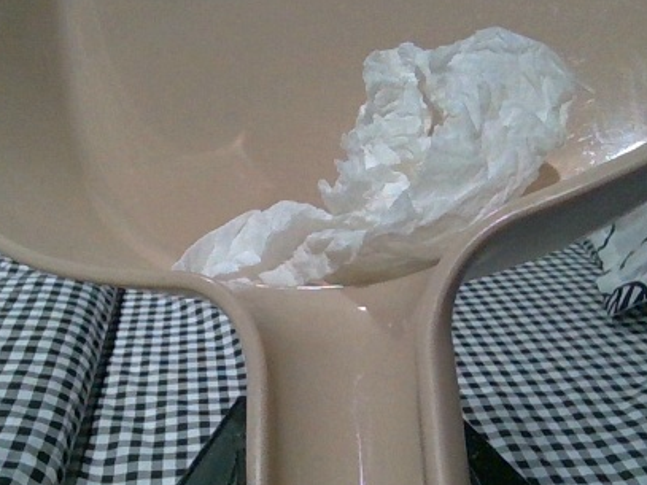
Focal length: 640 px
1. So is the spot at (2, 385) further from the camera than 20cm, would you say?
yes
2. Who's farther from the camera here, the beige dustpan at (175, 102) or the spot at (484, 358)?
the spot at (484, 358)
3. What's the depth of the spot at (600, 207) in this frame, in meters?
0.099m
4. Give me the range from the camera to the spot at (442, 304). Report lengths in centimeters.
8.3cm
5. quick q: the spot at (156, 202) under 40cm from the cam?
yes
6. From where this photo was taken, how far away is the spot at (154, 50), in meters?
0.220m
